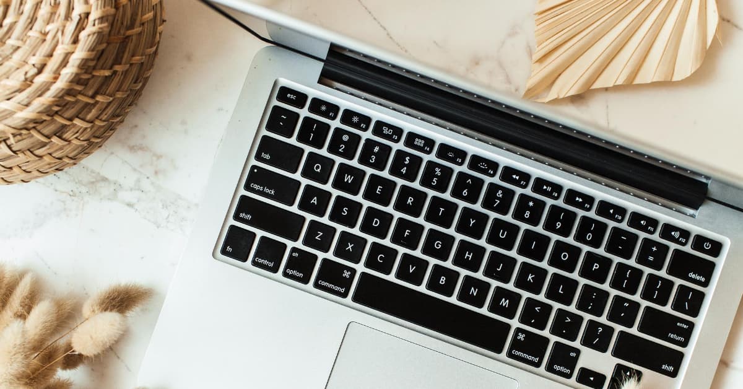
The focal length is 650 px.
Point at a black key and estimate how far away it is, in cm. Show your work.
Location: (431, 313)
Edge pixels: (356, 286), (506, 338)
Apparent size = √((506 - 356)² + (338 - 286)²) = 159 px
Actual size ≈ 9.2 cm
Distance from the camera = focal length × actual size / apparent size = 650 × 9.2 / 159 = 37.6 cm
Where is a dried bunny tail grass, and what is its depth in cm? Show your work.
Location: (116, 300)
Edge pixels: (82, 308), (152, 291)
Apparent size = √((152 - 82)² + (308 - 291)²) = 72 px
Actual size ≈ 4.3 cm
Distance from the camera = focal length × actual size / apparent size = 650 × 4.3 / 72 = 38.8 cm
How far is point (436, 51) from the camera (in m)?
0.387
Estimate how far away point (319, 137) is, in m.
0.373
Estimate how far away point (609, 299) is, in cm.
37.8
